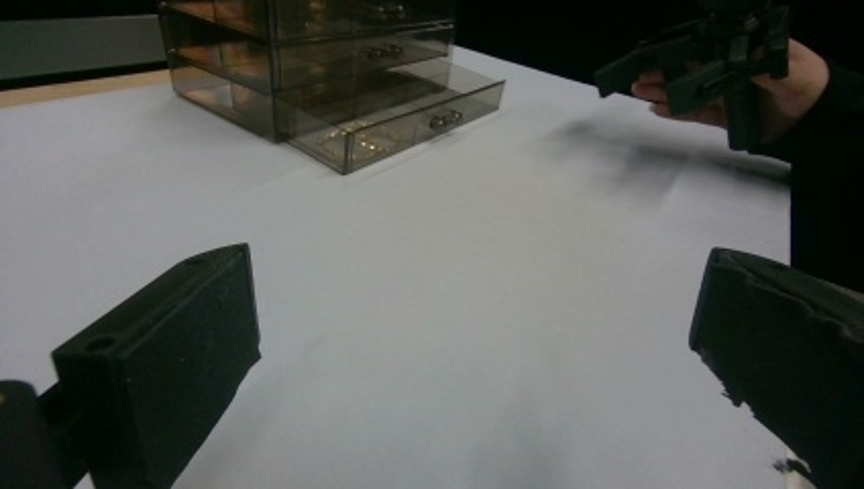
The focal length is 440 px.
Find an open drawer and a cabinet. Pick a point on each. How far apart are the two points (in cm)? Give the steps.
Open drawer: at (402, 123), depth ≈ 33.1 cm
Cabinet: at (306, 66), depth ≈ 32.4 cm
Difference in the image plane ≈ 8.1 cm
Depth difference = 33.1 - 32.4 = 0.7 cm
Straight-line distance = √(difference in the image plane² + depth difference²) = √(8.1² + 0.7²) = 8.1 cm
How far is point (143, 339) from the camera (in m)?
0.059
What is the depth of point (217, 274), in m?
0.076
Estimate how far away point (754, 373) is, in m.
0.073
